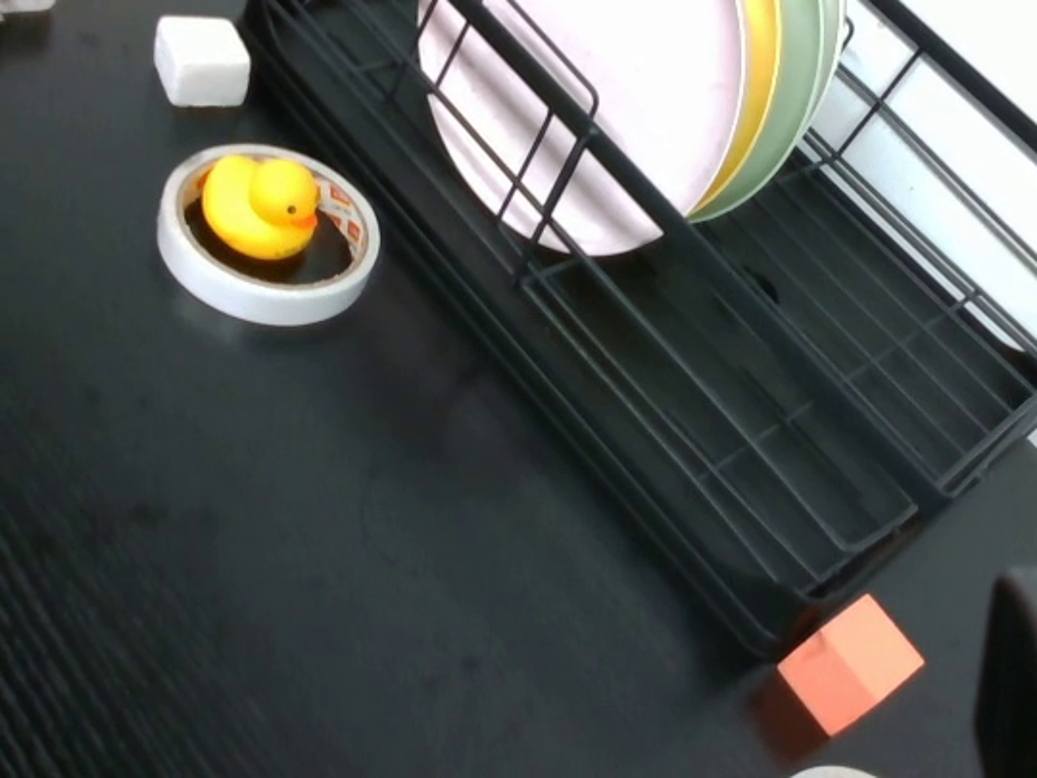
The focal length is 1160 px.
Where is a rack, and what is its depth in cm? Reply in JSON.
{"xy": [820, 321], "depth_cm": 65.1}
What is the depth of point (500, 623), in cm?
45.3
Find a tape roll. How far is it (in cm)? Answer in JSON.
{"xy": [241, 296], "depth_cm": 48.3}
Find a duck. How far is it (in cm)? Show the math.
Location: (258, 202)
Edge pixels: (201, 205), (316, 211)
Size in pixels = sqrt((316 - 201)^2 + (211 - 205)^2) = 115 px
True size ≈ 4.8 cm
Distance from the camera = focal length * true size / size in pixels = 1160 * 4.8 / 115 = 48.4 cm
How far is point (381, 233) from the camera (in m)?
0.56
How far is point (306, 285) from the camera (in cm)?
51.6
